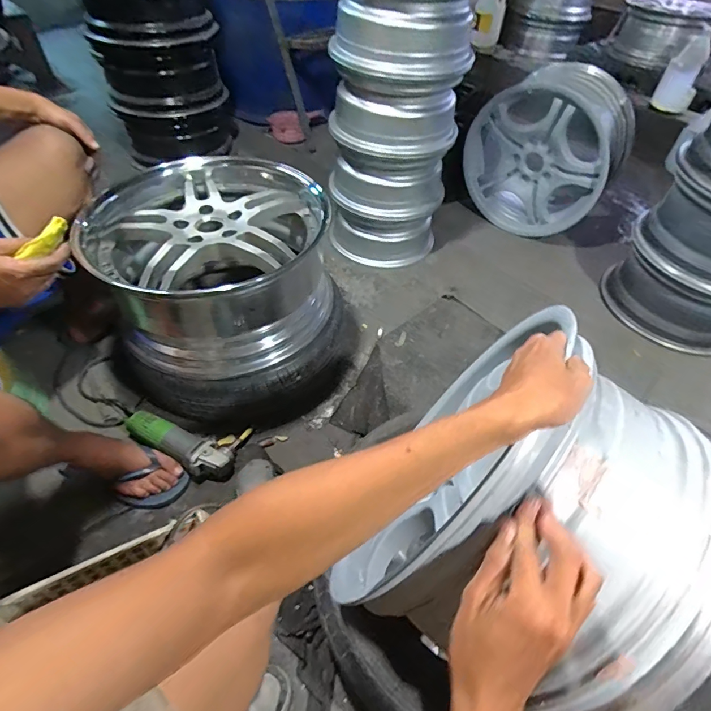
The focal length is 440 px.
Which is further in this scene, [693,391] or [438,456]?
[693,391]

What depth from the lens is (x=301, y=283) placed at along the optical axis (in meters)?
0.931

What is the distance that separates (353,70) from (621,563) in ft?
3.921

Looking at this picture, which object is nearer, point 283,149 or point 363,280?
point 363,280

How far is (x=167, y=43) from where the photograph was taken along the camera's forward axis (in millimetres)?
1576

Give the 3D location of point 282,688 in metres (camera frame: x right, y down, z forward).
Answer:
(-0.112, 0.513, 0.659)

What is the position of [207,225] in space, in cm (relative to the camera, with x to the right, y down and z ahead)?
(-31.1, -27.2, 93.3)

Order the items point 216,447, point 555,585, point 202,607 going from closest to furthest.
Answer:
point 202,607 → point 555,585 → point 216,447

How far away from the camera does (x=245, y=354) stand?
35.22 inches

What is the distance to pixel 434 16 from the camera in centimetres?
100.0

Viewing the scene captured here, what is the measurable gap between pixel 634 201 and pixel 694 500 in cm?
170.7

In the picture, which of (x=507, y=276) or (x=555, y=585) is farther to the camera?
(x=507, y=276)

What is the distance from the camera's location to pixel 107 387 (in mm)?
1060

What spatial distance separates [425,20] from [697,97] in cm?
153.1

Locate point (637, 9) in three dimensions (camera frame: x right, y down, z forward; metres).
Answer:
(1.314, -1.608, 2.074)

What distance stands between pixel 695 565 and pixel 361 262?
3.871 ft

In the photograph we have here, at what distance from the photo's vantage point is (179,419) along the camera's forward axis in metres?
1.047

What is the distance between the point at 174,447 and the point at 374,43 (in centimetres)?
104.1

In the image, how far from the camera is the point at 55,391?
103.4 centimetres

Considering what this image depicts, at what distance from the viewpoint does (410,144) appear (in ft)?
3.996

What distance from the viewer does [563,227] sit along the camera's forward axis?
4.787 ft

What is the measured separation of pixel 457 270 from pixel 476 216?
0.416 m

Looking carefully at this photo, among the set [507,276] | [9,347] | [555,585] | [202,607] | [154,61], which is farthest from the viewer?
[154,61]
